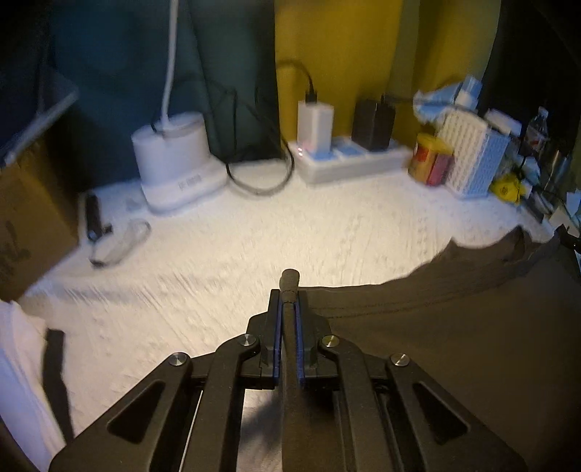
nearest pick (point column 400, row 224, the dark olive-brown garment at column 453, row 344) - The dark olive-brown garment at column 453, row 344
direct distance the white textured cloth at column 254, row 236–the dark olive-brown garment at column 453, row 344 - 18.1 cm
range offset point column 283, row 110 behind point column 129, row 274 - 8.5 cm
relative depth point column 202, row 145 wrt the white textured cloth at column 254, row 236 - 4.2 cm
point column 319, row 257 z distance from camera - 17.6 cm
distant one of point column 423, row 374, point column 320, row 133 - Point column 320, row 133
